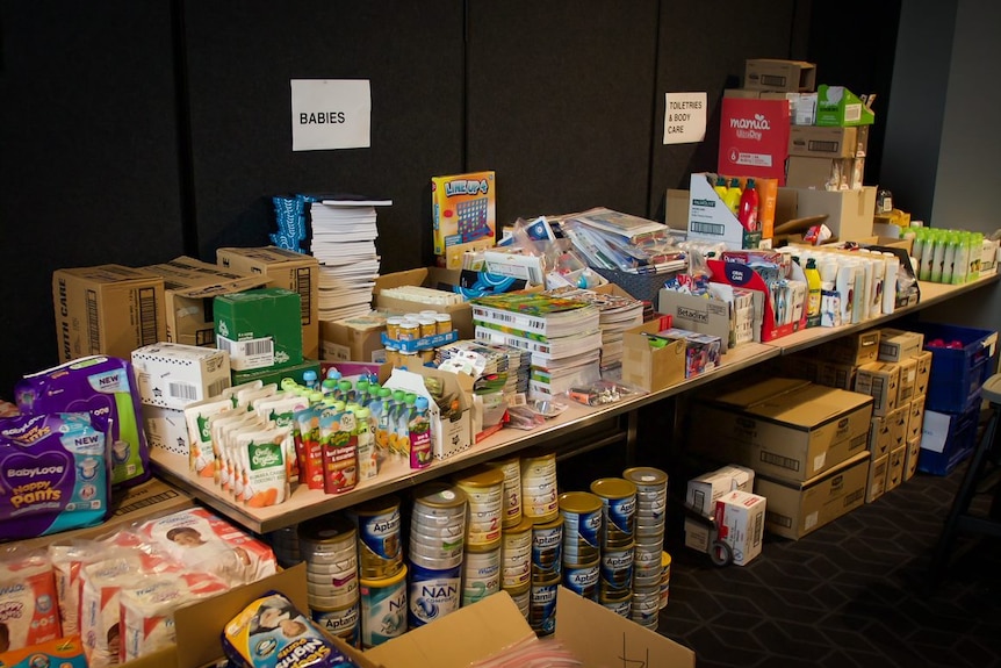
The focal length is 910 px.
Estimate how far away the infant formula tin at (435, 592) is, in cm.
238.3
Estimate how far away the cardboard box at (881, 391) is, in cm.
402.7
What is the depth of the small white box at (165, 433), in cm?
230.5
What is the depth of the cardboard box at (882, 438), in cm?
400.0
